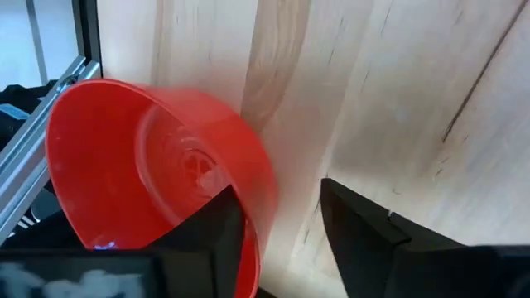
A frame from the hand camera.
* **the tilted red bowl at x=149, y=161 forward separation from the jaw tips along the approach axis:** 5.7 centimeters
* **the tilted red bowl at x=149, y=161 lateral displacement from the fingertips:** 8.1 centimeters to the left
